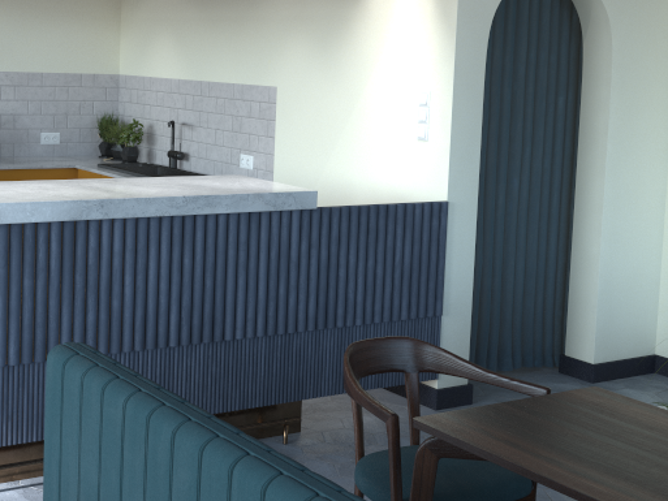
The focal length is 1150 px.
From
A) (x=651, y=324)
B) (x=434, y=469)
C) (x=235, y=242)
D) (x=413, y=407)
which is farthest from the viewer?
(x=651, y=324)

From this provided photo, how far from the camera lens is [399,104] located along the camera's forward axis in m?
5.82

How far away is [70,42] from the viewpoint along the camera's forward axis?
8.07 meters

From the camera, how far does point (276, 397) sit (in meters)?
5.16

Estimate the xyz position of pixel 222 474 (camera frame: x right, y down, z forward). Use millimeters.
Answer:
(-209, 413, 2170)

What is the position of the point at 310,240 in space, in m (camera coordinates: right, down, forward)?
(-0.11, -0.05, 5.13)

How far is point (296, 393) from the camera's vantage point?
206 inches

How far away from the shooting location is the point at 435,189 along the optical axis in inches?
222

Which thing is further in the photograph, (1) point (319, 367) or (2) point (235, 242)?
(1) point (319, 367)

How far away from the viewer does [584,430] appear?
3078 millimetres

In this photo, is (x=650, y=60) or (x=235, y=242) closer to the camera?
(x=235, y=242)

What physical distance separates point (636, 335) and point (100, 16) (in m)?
4.29

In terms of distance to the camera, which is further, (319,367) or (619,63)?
(619,63)

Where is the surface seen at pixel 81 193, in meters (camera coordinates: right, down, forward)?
(-1.02, -0.23, 4.59)

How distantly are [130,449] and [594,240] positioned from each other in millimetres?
4278

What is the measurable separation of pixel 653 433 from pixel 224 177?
2.80m

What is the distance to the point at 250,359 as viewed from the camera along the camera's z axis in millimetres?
5043

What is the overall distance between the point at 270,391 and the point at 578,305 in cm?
209

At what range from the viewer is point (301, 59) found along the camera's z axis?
6.47 meters

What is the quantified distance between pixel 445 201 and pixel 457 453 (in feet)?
8.64

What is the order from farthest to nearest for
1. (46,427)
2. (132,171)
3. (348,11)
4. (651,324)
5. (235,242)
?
(132,171) > (651,324) > (348,11) > (235,242) > (46,427)

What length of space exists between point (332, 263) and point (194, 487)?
2.99m

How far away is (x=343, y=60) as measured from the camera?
6166 mm
